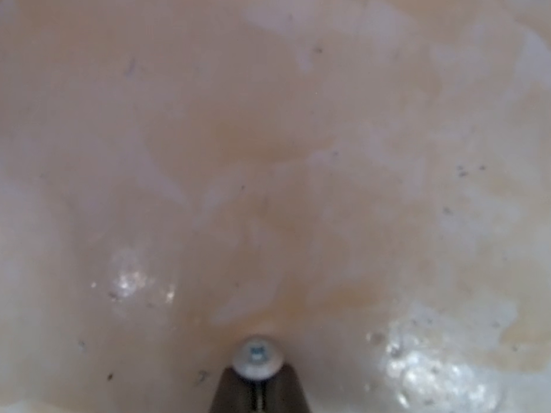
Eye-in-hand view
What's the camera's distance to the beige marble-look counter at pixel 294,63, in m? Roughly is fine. about 0.08 meters
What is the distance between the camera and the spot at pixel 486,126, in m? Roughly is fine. about 0.09 meters
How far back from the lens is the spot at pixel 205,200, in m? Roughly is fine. about 0.09 meters
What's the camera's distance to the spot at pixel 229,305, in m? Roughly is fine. about 0.10 meters
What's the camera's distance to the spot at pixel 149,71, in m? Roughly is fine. about 0.09 meters
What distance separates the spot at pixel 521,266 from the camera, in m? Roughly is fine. about 0.10 meters
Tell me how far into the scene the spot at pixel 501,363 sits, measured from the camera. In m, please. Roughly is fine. about 0.10 meters
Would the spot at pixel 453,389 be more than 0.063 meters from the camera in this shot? yep
